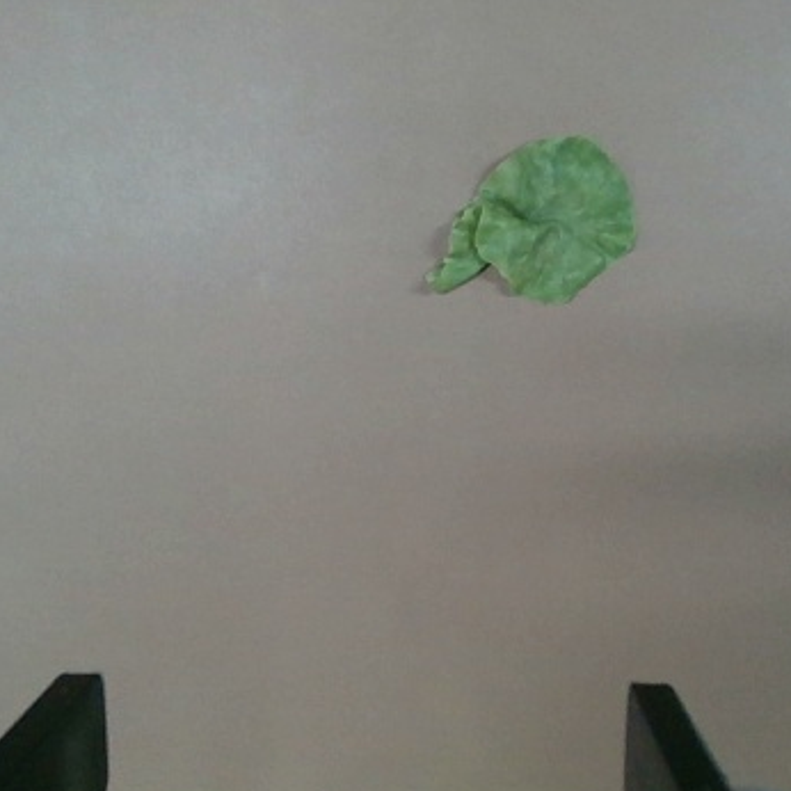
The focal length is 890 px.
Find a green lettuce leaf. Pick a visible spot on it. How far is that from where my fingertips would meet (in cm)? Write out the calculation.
Where the fingertips would meet: at (367, 726), depth: about 16.4 cm
Green lettuce leaf: at (549, 216), depth: about 60.5 cm
Ahead = object depth - fingertip depth = 60.5 - 16.4 = 44.1 cm
Right of the fingertips: about 9.7 cm
Down from the fingertips: about -18.2 cm
Straight-line distance = sqrt(ahead^2 + right^2 + down^2) = sqrt(44.1^2 + 9.7^2 + (-18.2)^2) = 48.7 cm
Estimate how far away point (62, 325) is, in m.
0.639
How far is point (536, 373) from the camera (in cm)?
63.5
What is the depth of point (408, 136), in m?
0.609
